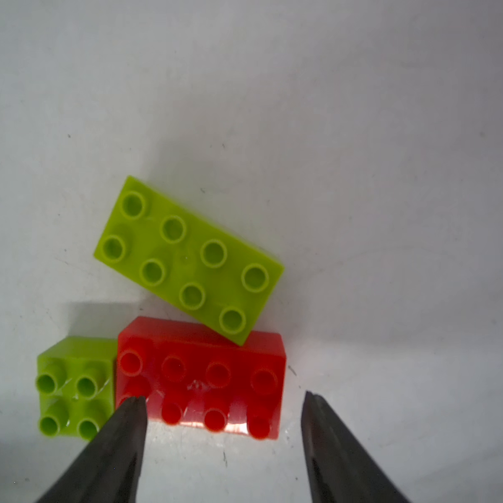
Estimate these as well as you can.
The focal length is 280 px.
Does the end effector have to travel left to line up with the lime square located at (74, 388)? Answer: yep
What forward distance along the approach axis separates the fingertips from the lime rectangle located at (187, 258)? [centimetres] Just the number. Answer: 2.9
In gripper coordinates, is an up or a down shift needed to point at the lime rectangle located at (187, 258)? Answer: up
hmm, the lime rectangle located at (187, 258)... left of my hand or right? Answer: left
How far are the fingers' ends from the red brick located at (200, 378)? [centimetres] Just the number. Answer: 1.6
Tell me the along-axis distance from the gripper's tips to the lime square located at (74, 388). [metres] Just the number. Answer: 0.012
